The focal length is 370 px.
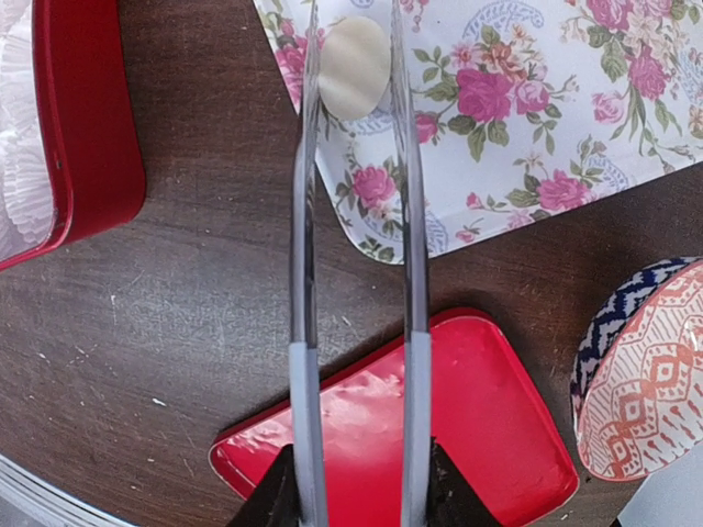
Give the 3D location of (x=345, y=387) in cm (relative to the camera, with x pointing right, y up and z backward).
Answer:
(-0.6, -6.3, -17.9)

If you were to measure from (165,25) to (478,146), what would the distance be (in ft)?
0.504

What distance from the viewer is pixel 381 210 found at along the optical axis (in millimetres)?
153

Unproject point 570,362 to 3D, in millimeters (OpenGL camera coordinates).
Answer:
(115, -55, -174)

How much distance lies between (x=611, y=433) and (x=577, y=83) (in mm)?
174

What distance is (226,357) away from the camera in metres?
0.181

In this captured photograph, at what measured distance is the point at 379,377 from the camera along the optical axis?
17.7cm

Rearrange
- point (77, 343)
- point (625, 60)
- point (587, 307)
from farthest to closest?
point (77, 343) → point (587, 307) → point (625, 60)

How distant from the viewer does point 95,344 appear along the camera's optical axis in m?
0.186

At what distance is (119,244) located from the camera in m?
0.167

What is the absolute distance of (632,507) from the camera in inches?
10.00

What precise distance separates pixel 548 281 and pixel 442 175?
74 millimetres

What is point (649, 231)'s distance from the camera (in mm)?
151

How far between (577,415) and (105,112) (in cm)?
23.4

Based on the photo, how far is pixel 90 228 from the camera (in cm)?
12.6

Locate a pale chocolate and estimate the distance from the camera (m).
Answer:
(354, 53), 0.123 m

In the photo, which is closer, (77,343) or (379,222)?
(379,222)

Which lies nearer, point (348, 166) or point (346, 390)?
point (348, 166)
